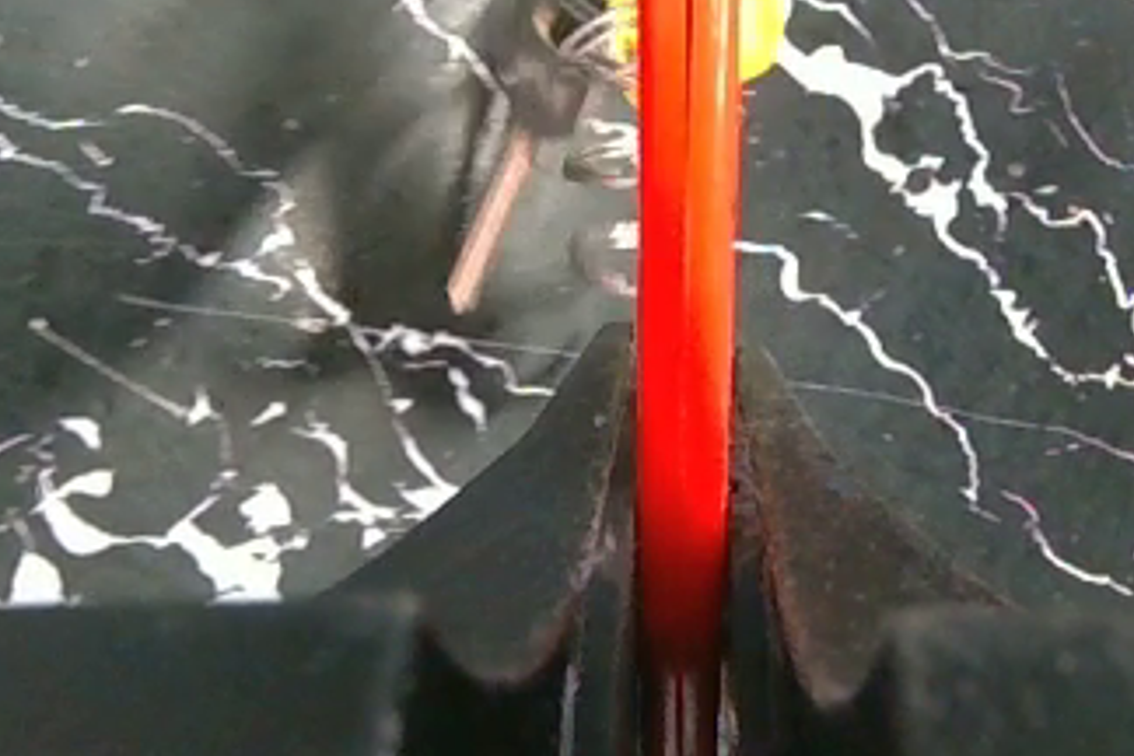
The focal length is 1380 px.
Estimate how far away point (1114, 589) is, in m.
0.32
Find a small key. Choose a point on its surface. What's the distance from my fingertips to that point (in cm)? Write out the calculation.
Where the fingertips would meet: pixel (685, 359), depth ≈ 14.9 cm
Small key: pixel (544, 85), depth ≈ 22.6 cm
Forward = object depth - fingertip depth = 22.6 - 14.9 = 7.7 cm
Right of the fingertips ≈ -2.4 cm
Down from the fingertips ≈ -3.5 cm
Total distance = √(forward² + right² + down²) = √(7.7² + (-2.4)² + (-3.5)²) = 8.8 cm
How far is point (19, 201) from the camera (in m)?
0.19
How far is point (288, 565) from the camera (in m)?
0.22
